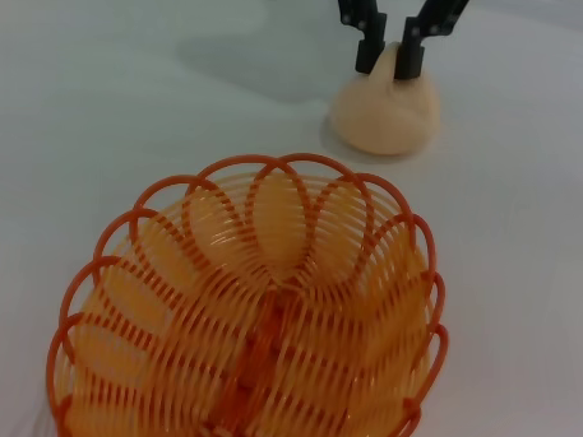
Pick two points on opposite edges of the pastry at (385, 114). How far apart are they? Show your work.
Actual span ≈ 5.7 cm
Endpoints: (351, 146), (428, 75)
Span in pixels = sqrt((428 - 351)^2 + (146 - 75)^2) = 105 px
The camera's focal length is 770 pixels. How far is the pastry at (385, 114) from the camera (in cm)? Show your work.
Distance = focal length * actual span / span in pixels = 770 * 5.7 / 105 = 41.8 cm
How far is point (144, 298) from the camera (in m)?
0.31
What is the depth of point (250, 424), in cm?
28.0
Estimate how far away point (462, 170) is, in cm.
41.6
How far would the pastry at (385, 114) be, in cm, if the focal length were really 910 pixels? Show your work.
Distance = focal length * actual span / span in pixels = 910 * 5.7 / 105 = 49.4 cm
